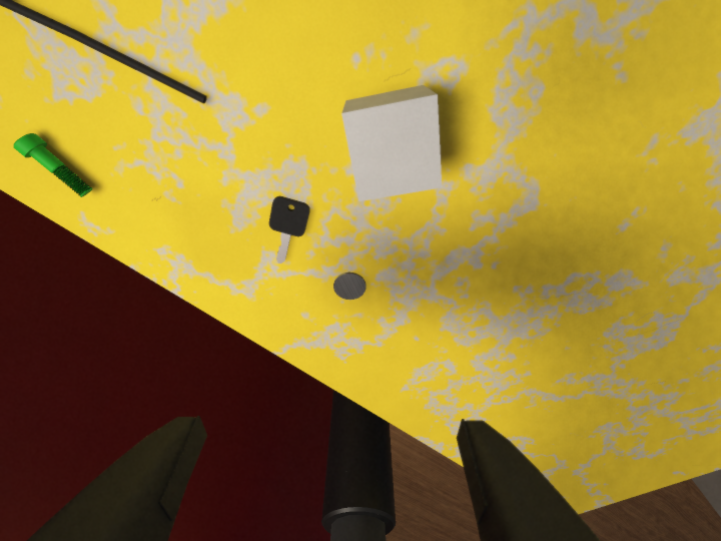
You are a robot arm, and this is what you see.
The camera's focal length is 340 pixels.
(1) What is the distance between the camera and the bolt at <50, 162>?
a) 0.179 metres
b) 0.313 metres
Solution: a
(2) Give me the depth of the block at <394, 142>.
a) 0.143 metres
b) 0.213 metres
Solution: a
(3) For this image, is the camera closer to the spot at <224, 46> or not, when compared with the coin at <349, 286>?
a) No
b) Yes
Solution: b
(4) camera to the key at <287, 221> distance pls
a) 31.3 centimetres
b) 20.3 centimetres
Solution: b
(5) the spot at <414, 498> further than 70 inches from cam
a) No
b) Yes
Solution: b
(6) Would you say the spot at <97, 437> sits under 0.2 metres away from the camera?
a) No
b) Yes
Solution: a
